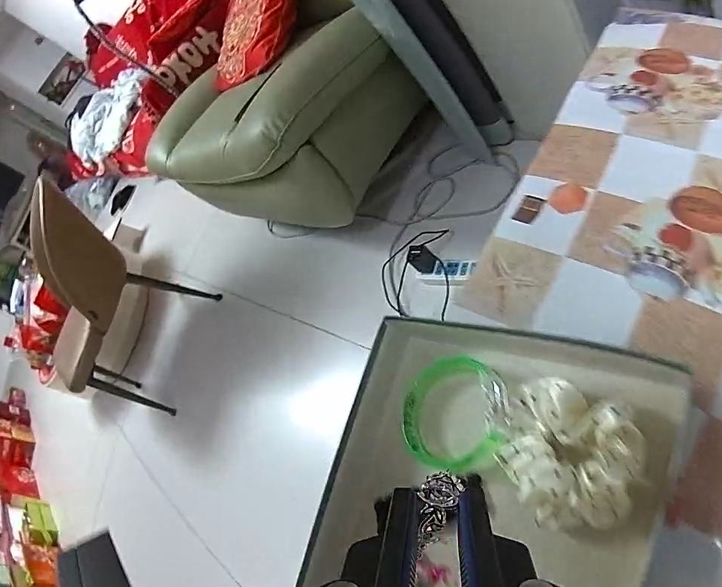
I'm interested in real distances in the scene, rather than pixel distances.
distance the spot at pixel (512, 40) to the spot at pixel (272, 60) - 61.4 cm
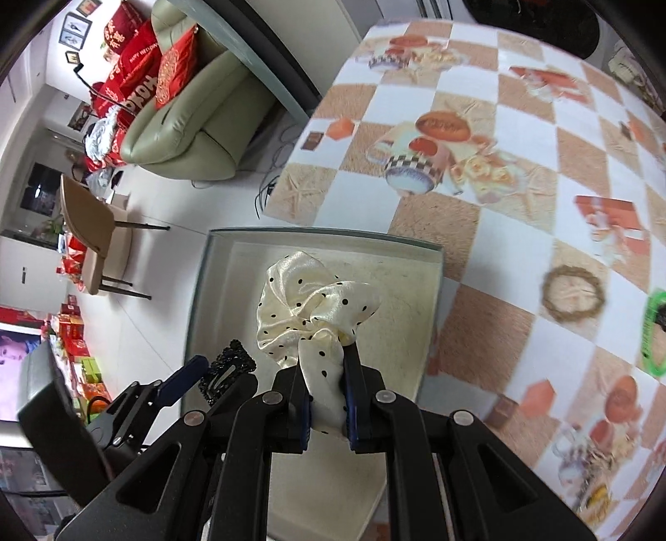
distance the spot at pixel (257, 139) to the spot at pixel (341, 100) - 107.8 cm
